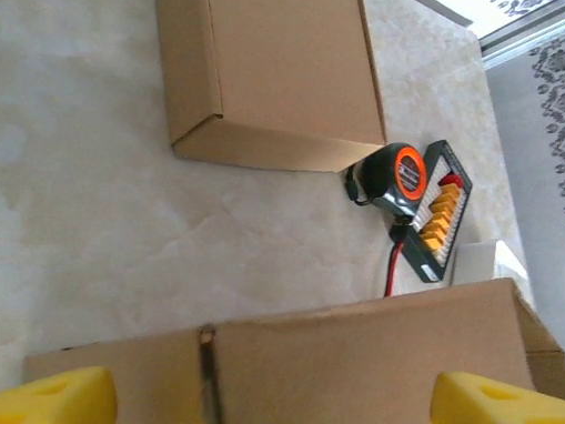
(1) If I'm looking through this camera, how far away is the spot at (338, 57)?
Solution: About 30.8 centimeters
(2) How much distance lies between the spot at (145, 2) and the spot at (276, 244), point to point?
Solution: About 17.6 centimeters
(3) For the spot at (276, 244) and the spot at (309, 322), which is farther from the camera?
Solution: The spot at (276, 244)
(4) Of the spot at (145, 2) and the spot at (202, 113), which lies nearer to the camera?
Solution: The spot at (202, 113)
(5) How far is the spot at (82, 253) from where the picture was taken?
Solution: About 21.6 centimeters
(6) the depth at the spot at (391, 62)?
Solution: About 46.0 centimeters
